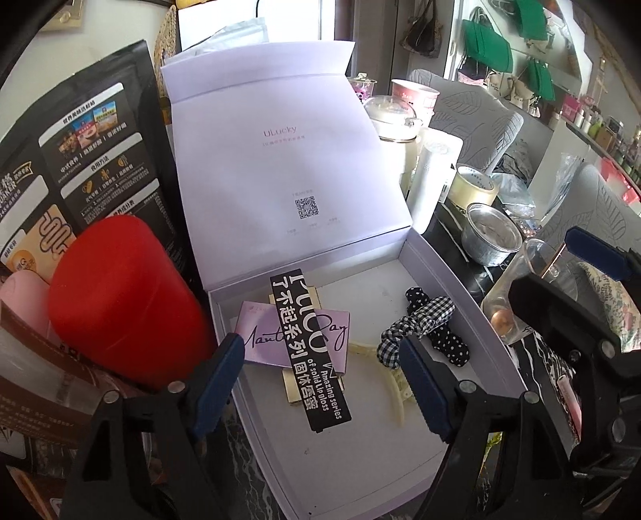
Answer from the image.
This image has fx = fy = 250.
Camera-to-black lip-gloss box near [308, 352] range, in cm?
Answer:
15.4 cm
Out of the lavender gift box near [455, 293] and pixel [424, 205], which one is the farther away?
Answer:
pixel [424, 205]
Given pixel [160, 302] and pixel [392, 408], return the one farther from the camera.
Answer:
pixel [392, 408]
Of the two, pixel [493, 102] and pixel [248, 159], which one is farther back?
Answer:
pixel [493, 102]
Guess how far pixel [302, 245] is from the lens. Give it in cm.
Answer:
22.3 cm
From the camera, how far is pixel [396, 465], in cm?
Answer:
16.1 cm
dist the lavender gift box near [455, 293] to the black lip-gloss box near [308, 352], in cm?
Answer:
16.2 cm
